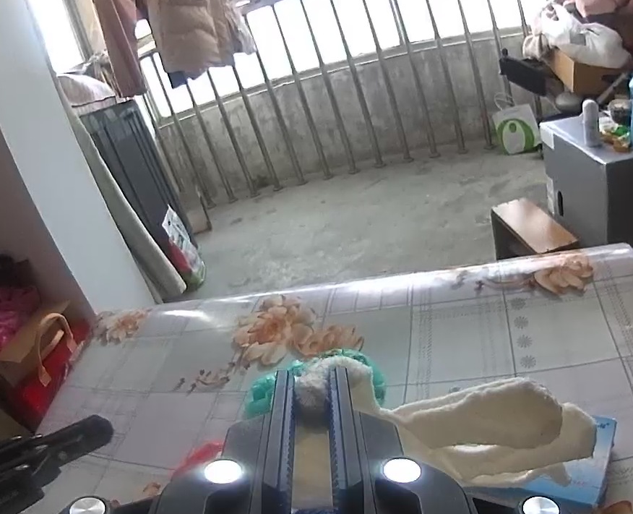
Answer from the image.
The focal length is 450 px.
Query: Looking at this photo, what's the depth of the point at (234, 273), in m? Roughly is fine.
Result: 1.88
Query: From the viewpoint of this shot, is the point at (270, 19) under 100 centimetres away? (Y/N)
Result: N.
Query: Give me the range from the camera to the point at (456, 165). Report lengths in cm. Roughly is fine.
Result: 212
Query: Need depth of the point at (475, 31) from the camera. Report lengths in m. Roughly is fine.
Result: 1.92
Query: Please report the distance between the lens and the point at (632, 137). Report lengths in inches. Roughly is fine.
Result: 31
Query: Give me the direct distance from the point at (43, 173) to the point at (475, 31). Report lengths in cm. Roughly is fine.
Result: 199
